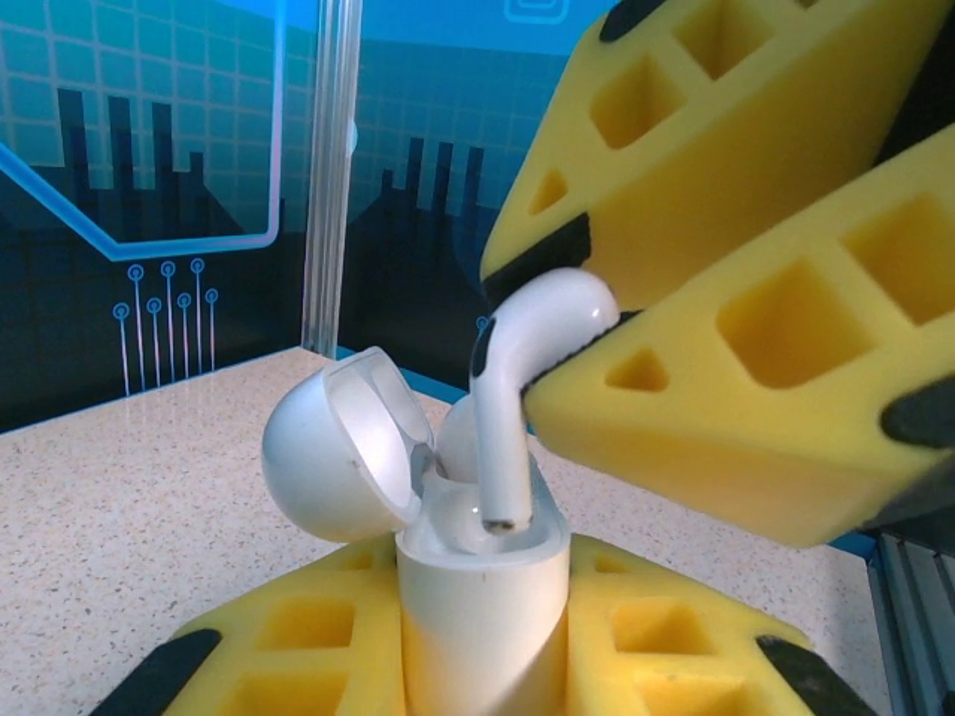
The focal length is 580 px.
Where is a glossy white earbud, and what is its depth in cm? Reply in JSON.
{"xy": [525, 381], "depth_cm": 6.6}
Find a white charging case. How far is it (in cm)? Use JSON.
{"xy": [481, 597], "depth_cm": 6.0}
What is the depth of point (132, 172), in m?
0.57
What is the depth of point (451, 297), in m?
0.76
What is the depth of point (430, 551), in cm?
6.7
